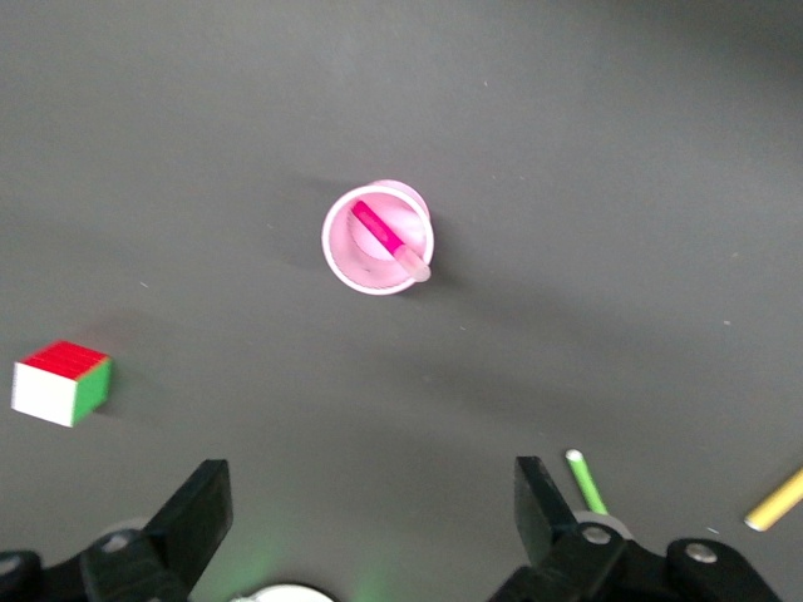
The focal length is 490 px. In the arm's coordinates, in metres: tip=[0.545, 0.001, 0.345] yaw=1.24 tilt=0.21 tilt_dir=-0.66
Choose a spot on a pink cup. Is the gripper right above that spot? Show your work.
Pink cup: at (358, 257)
Going straight down, the gripper lands at: (418, 269)
Gap right in the picture: about -0.056 m
Gap up in the picture: about 0.019 m
Picture right, in the arm's axes = (cos(yaw), sin(yaw)) = (cos(1.24), sin(1.24)) = (0.325, 0.946)
Picture up, in the arm's axes = (-sin(yaw), cos(yaw)) = (-0.946, 0.325)
Move = gap right * picture right + gap up * picture up = -0.056 * (0.325, 0.946) + 0.019 * (-0.946, 0.325) = (-0.036, -0.047) m
New position = tip + move = (0.545, 0.001) + (-0.036, -0.047) = (0.509, -0.046) m
Distance to move = sqrt((-0.036)^2 + (-0.047)^2) = 0.059 m
Lined up (within 0.02 m)? 0.059 >= 0.02, so no
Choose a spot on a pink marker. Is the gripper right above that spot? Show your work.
Pink marker: at (403, 253)
Going straight down, the gripper lands at: (418, 269)
Gap right in the picture: about -0.011 m
Gap up in the picture: about 0.026 m
Picture right, in the arm's axes = (cos(yaw), sin(yaw)) = (cos(1.24), sin(1.24)) = (0.325, 0.946)
Picture up, in the arm's axes = (-sin(yaw), cos(yaw)) = (-0.946, 0.325)
Move = gap right * picture right + gap up * picture up = -0.011 * (0.325, 0.946) + 0.026 * (-0.946, 0.325) = (-0.028, -0.002) m
New position = tip + move = (0.545, 0.001) + (-0.028, -0.002) = (0.517, -0.001) m
Distance to move = sqrt((-0.028)^2 + (-0.002)^2) = 0.028 m
Lined up (within 0.02 m)? 0.028 >= 0.02, so no
